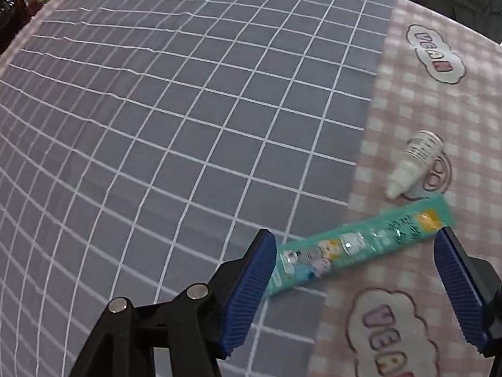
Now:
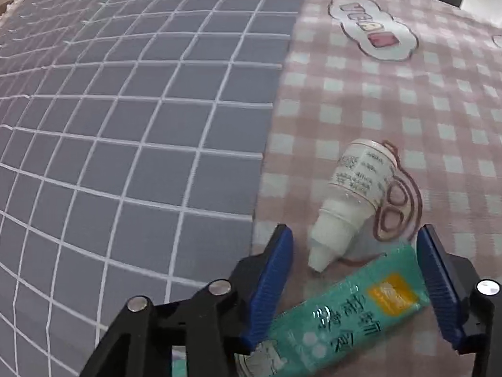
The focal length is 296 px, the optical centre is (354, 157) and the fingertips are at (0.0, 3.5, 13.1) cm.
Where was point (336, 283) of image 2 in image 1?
[397, 207]
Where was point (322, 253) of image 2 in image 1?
[395, 188]
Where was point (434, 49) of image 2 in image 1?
[476, 78]
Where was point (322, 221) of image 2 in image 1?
[399, 171]
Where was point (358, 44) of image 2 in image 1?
[425, 67]
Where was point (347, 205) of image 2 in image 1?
[414, 164]
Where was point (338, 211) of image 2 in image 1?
[409, 167]
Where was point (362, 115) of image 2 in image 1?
[423, 116]
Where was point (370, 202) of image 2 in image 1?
[426, 165]
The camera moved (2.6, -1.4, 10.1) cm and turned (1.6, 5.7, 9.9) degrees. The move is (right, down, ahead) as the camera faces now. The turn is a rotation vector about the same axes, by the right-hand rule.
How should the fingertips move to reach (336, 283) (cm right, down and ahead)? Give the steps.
Match in image 1: (397, 207)
Lens distortion: too large to triangulate
Depth ≈ 11.8 cm
Right of the camera ≈ -0.8 cm
Down from the camera ≈ 5.3 cm
Offset = (right, down, depth) − fingertips = (-0.8, 5.3, 11.8) − (0.0, 3.5, 13.1) = (-0.8, 1.8, -1.3) cm
Would the fingertips close on that exact spot? maybe
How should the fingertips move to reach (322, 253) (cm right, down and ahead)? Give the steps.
Match in image 1: (395, 188)
Lens distortion: small
Without the rotation = (395, 188) rotated by (-1.6, -5.7, -9.9) degrees = (371, 191)
Shift in y = 191 − 253 = -62 px
Pixels from centre = 191 − 157 = 34 px
Depth = (focal length × move down − pixels from centre × move ahead) ÷ shift = (296 × (-1.4) − 34 × 10.1) ÷ (-62) = (-414.4 − 343.4) ÷ (-62) = -757.8 ÷ (-62) = 12.2 cm
Right of the camera ≈ -1.4 cm
Down from the camera ≈ 4.1 cm
Offset = (right, down, depth) − fingertips = (-1.4, 4.1, 12.2) − (0.0, 3.5, 13.1) = (-1.4, 0.6, -0.9) cm
Would the fingertips close on that exact spot? yes
